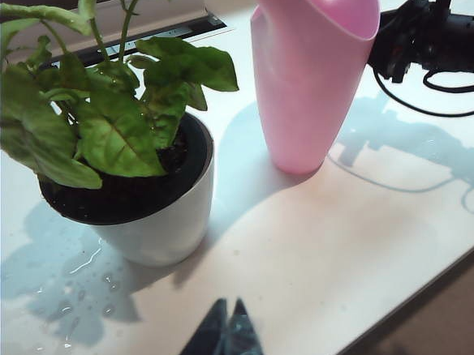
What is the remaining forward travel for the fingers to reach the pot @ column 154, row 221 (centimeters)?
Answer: 16.3 cm.
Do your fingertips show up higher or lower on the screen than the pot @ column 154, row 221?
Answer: Lower.
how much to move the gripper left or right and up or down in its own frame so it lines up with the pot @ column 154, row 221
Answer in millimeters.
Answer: 79 mm to the left; 96 mm down.
